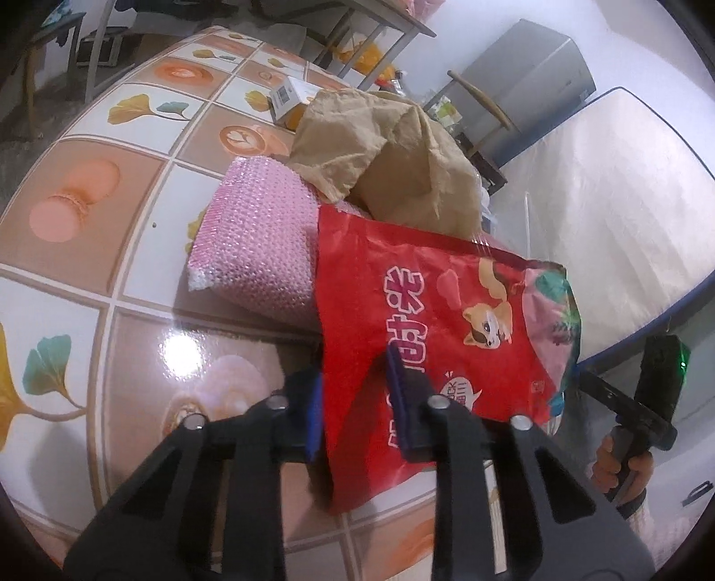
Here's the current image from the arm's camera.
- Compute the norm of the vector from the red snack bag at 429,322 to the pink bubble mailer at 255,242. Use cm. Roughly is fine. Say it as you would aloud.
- nine centimetres
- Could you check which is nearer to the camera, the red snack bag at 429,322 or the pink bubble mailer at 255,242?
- the pink bubble mailer
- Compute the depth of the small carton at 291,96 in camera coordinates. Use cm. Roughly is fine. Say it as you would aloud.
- twenty-one centimetres
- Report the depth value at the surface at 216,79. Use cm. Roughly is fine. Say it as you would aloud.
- twenty centimetres
